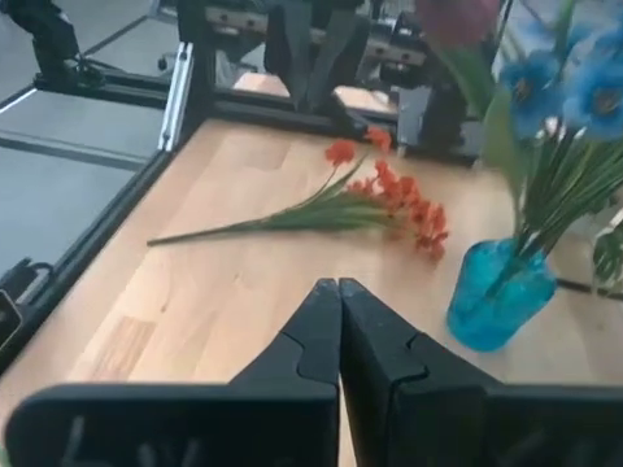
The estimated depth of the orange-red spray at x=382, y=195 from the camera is 48.1 centimeters.
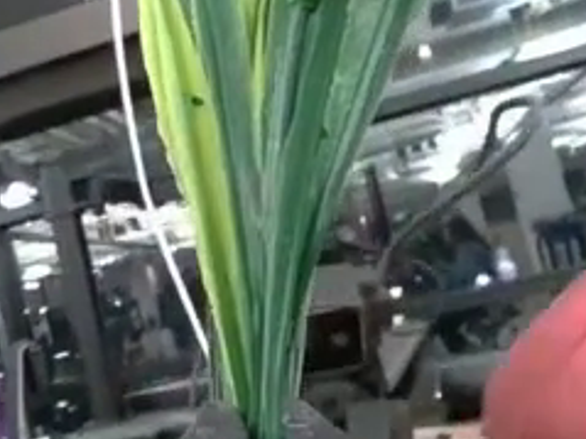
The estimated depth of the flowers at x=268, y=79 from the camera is 10.3 centimeters.
